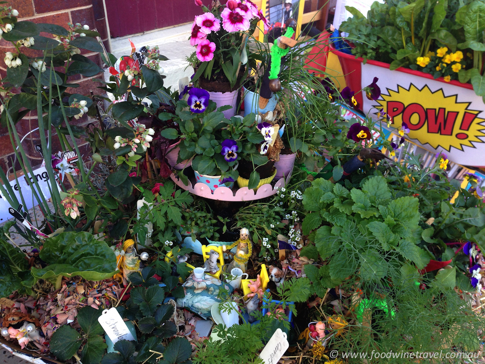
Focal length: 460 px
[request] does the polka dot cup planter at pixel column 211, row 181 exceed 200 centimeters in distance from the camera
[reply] No
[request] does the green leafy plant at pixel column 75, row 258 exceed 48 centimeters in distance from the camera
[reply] Yes
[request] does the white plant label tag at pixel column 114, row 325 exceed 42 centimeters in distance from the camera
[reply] Yes
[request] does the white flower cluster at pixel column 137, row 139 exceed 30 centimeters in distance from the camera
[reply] Yes
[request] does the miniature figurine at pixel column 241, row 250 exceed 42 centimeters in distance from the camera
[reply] Yes
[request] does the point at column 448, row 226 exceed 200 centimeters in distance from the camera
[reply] No
